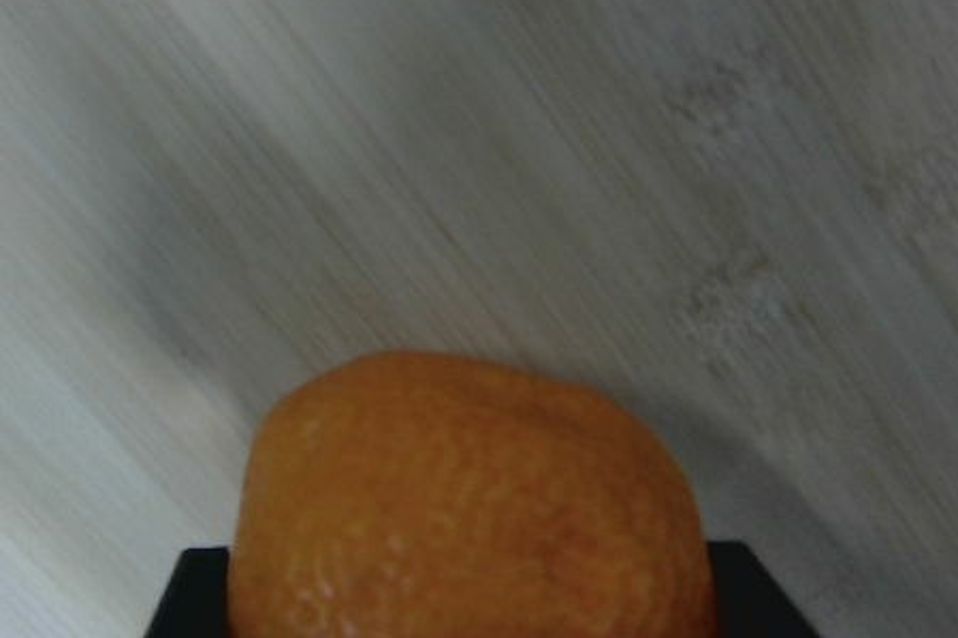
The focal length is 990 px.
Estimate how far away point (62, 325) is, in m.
0.17
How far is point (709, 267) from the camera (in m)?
0.16
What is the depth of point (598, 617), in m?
0.12
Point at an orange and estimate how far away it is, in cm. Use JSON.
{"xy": [472, 553], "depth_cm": 12.6}
